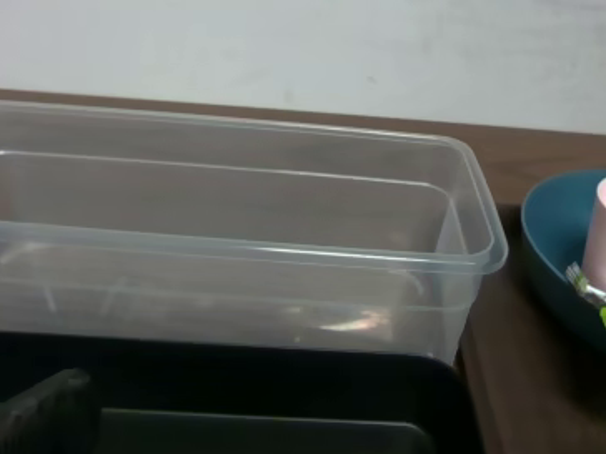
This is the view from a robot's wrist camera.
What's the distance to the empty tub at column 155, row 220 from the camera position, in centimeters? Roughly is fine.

39 cm.

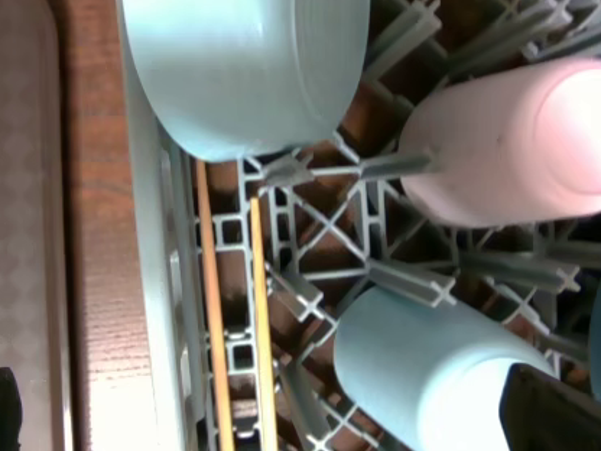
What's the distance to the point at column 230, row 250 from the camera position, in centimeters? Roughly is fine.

25 cm.

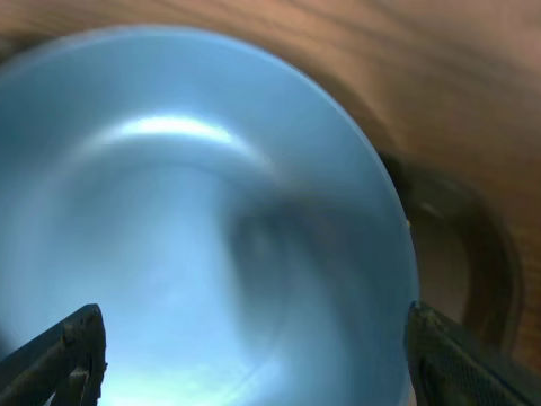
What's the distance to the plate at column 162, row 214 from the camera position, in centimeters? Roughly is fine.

18 cm.

